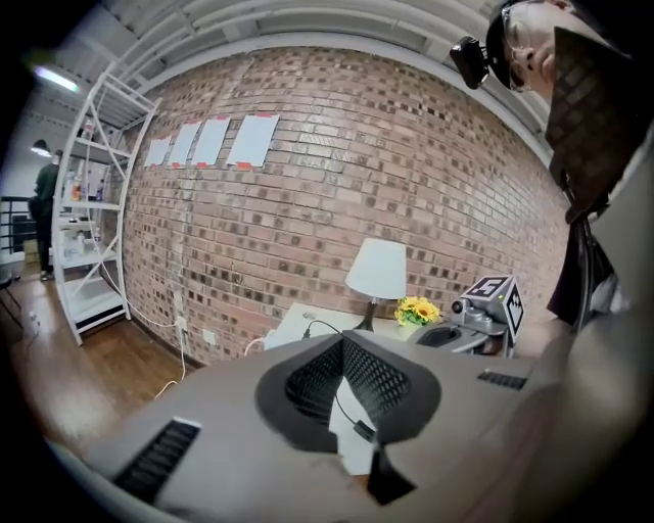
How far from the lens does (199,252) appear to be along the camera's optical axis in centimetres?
64.5

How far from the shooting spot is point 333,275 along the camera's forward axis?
2.230ft

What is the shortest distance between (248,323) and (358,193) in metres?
0.827

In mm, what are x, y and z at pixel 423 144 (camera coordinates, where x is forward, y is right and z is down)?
(614, 430, -564)

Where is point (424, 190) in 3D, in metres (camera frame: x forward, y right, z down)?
(0.644, 0.411, -0.314)

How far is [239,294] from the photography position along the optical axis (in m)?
0.675

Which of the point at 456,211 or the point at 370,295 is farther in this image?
the point at 456,211

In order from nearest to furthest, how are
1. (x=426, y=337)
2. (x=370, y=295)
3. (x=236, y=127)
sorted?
1. (x=426, y=337)
2. (x=370, y=295)
3. (x=236, y=127)

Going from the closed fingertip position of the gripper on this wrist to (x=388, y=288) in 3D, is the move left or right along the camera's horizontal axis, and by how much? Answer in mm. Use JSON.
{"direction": "right", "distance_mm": 139}

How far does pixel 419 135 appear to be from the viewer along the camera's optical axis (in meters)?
0.607

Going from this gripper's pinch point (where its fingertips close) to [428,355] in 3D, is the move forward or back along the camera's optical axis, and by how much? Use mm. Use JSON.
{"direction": "back", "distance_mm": 48}

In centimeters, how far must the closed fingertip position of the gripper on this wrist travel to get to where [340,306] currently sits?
61.5

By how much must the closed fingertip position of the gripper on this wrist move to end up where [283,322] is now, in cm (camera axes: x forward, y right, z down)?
(39.5, -20.1, 18.1)

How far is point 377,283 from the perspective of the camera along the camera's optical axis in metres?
0.432

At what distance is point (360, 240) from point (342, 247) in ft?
0.269

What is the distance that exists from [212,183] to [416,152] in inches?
40.42

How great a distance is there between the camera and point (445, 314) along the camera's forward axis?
2.363 ft

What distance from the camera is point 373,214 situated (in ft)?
2.141

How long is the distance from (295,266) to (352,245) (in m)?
0.265

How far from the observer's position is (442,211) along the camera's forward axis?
2.158ft

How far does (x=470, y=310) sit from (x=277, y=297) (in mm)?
706

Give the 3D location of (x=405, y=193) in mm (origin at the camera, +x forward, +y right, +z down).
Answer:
(644, 307, -288)

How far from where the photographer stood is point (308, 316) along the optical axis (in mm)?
627

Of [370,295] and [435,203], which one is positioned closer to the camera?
[370,295]

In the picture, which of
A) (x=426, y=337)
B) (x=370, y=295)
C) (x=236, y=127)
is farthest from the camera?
(x=236, y=127)

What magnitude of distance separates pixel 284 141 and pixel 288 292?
2.328 feet
